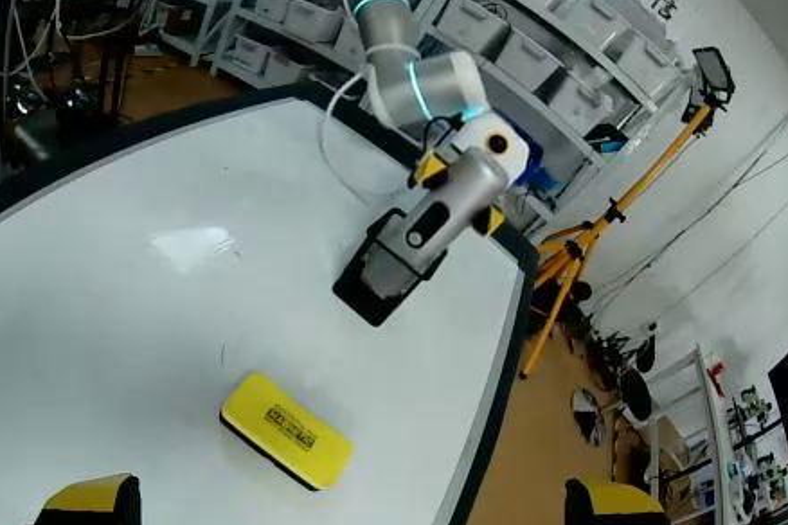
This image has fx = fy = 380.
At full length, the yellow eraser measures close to 10.8 cm.
